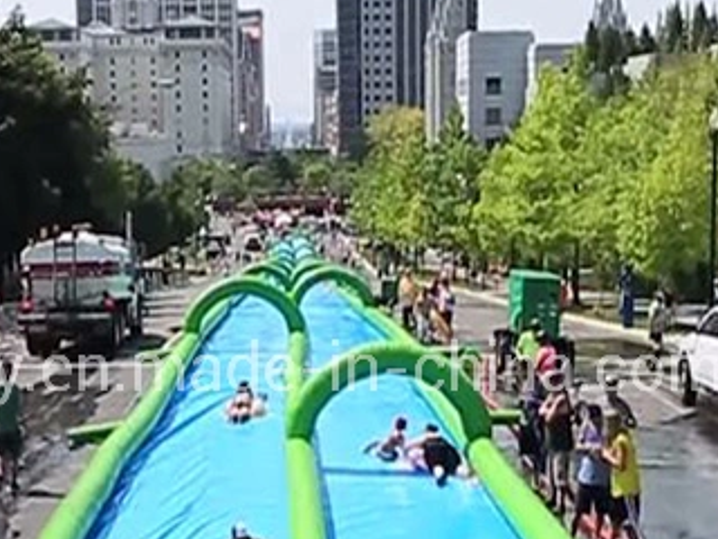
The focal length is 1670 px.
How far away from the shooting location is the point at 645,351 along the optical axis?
4016 cm

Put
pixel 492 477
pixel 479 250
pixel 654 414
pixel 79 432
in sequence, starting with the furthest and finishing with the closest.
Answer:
pixel 479 250 → pixel 654 414 → pixel 79 432 → pixel 492 477

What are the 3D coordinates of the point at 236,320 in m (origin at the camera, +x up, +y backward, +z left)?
(-1.15, -38.10, 2.79)

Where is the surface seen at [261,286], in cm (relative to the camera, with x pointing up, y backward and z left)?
(-31, -3081, 180)

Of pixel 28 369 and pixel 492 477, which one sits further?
pixel 28 369

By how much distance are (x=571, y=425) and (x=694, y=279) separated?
3137cm

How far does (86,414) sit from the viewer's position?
27.8 metres

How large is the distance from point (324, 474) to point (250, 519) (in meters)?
2.60

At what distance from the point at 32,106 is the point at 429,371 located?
40.7 m

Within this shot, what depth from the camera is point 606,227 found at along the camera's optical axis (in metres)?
47.3

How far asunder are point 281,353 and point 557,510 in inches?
438

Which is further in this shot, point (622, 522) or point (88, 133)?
point (88, 133)

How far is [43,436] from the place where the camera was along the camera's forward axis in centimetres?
2535

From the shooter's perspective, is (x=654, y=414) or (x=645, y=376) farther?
(x=645, y=376)

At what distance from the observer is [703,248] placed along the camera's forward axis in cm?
4291

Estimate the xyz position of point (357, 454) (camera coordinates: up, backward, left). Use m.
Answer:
(-2.03, -18.26, 0.01)

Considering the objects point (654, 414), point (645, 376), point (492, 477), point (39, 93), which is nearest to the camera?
point (492, 477)

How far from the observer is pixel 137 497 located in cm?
1587

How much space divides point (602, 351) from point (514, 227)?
15.3 metres

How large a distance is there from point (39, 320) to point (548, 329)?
457 inches

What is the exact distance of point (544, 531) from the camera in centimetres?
1332

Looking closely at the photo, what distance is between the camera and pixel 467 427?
17.2 m

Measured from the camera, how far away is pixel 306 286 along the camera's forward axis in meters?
39.1
